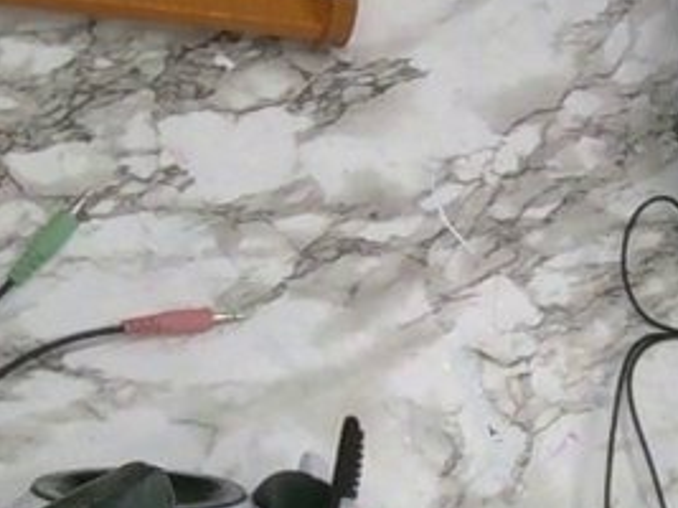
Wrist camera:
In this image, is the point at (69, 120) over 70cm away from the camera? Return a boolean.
false
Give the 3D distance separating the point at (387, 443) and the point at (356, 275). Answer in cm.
7.3
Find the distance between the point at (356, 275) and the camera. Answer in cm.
48.2
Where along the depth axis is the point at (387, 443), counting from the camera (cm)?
46.2
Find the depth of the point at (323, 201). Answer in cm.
48.9
